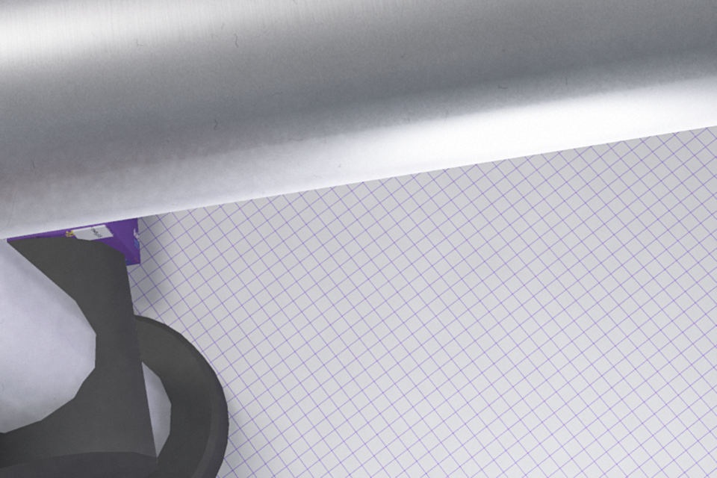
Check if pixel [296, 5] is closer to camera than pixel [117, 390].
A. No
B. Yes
B
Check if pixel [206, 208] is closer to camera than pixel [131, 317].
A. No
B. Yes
A
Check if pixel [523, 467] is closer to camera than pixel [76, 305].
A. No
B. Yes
A
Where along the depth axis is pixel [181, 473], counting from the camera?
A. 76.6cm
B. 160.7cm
A
